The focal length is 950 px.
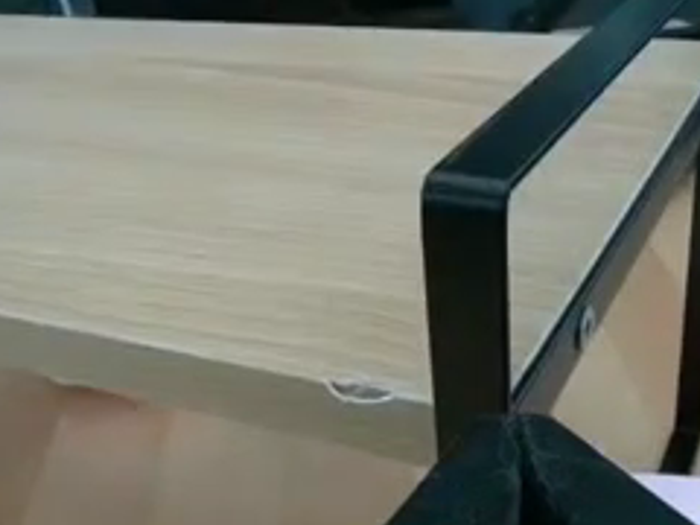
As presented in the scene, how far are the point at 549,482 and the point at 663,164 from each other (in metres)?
0.13

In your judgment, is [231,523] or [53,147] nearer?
[53,147]

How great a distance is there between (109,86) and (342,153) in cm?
11.0

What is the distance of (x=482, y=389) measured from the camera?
0.12 meters

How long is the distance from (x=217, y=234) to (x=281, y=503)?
170mm

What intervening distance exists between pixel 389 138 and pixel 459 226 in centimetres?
12.7

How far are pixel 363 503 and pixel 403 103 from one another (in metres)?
0.15

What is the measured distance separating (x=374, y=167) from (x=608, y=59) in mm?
78

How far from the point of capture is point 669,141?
20.8 cm

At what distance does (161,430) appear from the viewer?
1.269 feet

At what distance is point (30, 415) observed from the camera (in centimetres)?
40.6

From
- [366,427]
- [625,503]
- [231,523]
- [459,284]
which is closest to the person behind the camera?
[625,503]

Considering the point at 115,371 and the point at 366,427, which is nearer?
the point at 366,427

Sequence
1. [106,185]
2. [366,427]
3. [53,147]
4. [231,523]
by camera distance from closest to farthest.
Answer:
[366,427] → [106,185] → [53,147] → [231,523]

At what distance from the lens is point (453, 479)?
0.278ft

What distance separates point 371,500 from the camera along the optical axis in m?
0.33

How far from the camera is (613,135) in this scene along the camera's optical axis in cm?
21.0

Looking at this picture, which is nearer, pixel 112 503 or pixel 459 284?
pixel 459 284

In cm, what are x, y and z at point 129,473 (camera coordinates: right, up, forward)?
(-8.3, -8.0, 36.3)

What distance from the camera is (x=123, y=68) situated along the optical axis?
1.070 feet

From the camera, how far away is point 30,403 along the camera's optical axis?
41.5cm

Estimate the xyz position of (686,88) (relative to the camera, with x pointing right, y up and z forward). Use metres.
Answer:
(0.087, 0.045, 0.239)

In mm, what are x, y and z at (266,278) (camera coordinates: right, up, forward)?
(-15, -3, 175)
